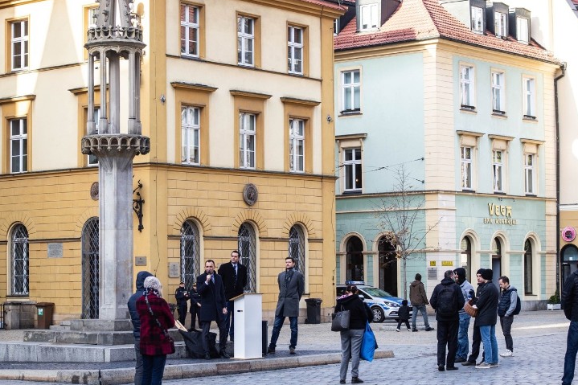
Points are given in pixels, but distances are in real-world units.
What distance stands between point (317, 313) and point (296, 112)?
641cm

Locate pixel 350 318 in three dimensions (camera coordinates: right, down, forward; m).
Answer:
(0.96, 1.95, 20.58)

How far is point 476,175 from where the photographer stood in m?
51.9

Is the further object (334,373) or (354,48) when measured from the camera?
(354,48)

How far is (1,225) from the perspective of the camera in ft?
137

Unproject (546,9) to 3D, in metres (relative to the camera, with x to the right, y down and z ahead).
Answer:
(10.97, -7.82, 56.84)

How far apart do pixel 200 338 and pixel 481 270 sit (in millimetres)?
5200

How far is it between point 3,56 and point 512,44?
22215mm

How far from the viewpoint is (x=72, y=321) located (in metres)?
24.5

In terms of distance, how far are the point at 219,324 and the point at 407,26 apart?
28706mm

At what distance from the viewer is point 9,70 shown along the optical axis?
41849 millimetres

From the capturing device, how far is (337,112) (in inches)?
2060

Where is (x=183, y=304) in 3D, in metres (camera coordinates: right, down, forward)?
(-2.88, 3.05, 36.32)

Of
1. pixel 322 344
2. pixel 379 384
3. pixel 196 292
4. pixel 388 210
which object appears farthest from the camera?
pixel 388 210

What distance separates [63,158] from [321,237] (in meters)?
8.79

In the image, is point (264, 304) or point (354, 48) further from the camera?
point (354, 48)

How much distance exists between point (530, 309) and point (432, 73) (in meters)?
11.4

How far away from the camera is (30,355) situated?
2373cm

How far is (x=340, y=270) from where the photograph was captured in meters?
52.3

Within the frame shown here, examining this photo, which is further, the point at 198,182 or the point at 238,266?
the point at 198,182

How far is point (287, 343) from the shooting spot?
3021cm

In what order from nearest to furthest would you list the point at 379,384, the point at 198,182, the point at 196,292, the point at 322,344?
the point at 379,384 < the point at 196,292 < the point at 322,344 < the point at 198,182

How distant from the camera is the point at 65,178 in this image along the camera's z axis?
40.0 metres
